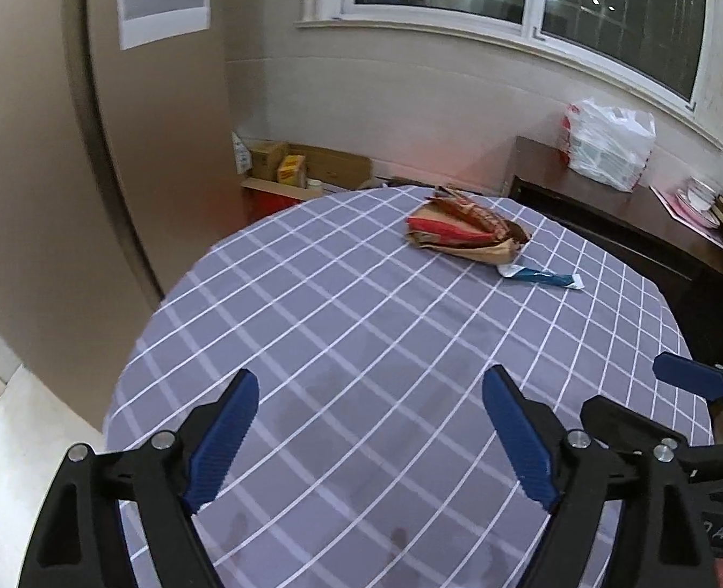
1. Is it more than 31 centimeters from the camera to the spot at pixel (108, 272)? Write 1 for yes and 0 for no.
1
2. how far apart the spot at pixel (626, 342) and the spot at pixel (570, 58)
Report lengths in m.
0.929 meters.
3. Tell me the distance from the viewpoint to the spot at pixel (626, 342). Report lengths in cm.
24.7 centimeters.
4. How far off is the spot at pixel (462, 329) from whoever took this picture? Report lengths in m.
0.259 meters.
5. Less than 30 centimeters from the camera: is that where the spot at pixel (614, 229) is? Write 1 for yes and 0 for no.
0
